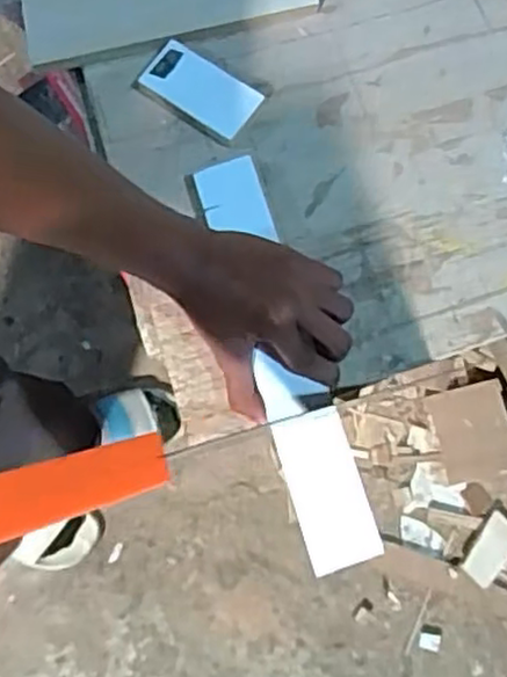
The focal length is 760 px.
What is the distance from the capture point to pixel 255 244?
21.91 inches

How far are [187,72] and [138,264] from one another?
20.1 centimetres

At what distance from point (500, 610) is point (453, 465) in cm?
19.7

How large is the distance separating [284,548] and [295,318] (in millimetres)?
781

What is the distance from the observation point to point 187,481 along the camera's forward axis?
4.124 feet

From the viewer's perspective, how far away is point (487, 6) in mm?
603

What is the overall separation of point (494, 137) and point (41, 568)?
3.113 feet

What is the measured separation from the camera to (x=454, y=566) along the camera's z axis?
119.6 cm

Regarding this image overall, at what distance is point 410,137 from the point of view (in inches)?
23.33

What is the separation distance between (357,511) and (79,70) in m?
0.407

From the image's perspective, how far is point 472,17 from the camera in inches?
23.68

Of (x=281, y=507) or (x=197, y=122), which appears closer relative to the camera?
(x=197, y=122)

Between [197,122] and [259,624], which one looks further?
[259,624]

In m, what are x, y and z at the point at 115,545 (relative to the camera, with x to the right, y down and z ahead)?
(-0.204, 0.293, 1.240)

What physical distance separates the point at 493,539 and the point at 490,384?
219mm

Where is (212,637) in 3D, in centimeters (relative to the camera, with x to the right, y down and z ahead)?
(-5.6, 40.8, 121.2)

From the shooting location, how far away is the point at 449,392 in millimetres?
1199

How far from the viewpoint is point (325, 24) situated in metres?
0.606

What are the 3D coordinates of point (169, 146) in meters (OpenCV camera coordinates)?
(-0.068, -0.157, 0.601)

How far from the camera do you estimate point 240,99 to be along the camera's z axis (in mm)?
579
